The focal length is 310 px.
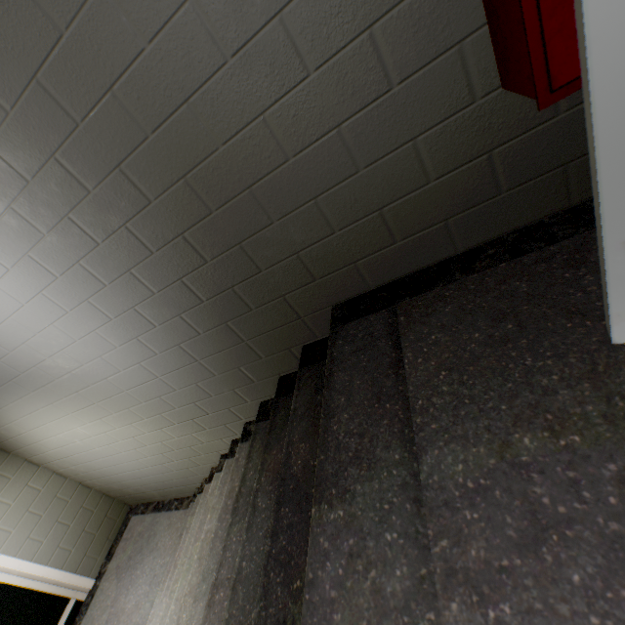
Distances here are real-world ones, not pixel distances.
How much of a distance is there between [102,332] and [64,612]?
12.6 feet

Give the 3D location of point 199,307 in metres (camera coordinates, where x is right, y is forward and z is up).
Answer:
(-0.61, 1.68, 0.03)

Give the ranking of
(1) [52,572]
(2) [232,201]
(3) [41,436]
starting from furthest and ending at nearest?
(1) [52,572], (3) [41,436], (2) [232,201]

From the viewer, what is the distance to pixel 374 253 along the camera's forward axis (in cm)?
136

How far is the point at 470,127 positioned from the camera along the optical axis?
102 cm

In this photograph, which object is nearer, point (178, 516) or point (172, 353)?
point (172, 353)

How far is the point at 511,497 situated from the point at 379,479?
31 centimetres

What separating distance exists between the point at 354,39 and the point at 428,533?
1.32 m

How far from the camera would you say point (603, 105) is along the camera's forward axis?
18.2 inches

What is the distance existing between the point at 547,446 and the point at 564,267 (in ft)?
1.96

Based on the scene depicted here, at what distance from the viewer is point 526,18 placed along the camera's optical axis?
65 cm

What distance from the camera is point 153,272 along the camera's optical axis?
1562mm

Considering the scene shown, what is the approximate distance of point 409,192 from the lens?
117 cm

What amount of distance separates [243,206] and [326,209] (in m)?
0.34

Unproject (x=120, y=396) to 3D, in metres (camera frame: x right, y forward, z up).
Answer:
(-1.47, 2.39, -0.65)

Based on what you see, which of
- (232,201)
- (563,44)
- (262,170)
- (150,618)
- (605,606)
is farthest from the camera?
(150,618)

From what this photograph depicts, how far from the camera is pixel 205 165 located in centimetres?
119

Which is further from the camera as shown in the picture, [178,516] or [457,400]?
[178,516]

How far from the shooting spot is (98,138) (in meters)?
1.17

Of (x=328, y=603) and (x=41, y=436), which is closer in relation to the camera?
(x=328, y=603)

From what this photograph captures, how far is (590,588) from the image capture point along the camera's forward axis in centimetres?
53

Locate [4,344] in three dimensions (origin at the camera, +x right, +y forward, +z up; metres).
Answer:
(-2.08, 2.11, -0.21)

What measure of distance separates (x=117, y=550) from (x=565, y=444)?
4.97 meters
